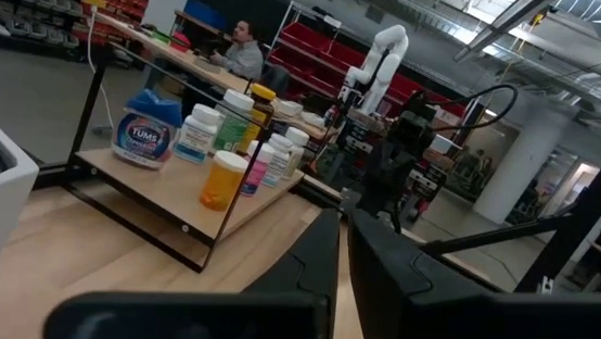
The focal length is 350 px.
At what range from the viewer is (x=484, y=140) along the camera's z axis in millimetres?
4612

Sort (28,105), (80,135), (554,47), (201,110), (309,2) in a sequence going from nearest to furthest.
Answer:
(80,135)
(201,110)
(28,105)
(554,47)
(309,2)

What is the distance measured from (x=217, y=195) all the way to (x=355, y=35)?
4268mm

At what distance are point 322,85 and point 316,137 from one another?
2199 mm

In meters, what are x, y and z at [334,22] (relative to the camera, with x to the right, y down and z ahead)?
(0.421, -1.796, 4.261)

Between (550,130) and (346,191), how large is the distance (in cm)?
470.4

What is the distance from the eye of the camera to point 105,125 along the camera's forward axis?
2.71m

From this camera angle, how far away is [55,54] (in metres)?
3.78

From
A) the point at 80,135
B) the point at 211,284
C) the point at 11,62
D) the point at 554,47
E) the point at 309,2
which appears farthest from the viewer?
the point at 309,2

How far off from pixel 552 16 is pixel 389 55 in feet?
8.40

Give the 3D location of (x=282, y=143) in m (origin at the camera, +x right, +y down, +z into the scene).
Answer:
(-0.030, -0.043, 0.599)

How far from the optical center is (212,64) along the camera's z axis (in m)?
2.84

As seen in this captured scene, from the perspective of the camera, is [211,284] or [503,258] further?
[503,258]

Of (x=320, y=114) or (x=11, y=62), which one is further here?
(x=11, y=62)

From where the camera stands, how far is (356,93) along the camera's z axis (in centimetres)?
245.7

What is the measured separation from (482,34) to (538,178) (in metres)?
2.06

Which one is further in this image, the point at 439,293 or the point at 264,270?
the point at 264,270

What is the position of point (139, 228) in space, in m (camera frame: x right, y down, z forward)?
(-0.187, 0.069, 0.416)

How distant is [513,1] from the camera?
323.0cm

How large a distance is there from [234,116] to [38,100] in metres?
2.88

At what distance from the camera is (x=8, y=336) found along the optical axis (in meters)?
0.25

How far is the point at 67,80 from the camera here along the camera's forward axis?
134.72 inches

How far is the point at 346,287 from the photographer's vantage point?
0.51 meters
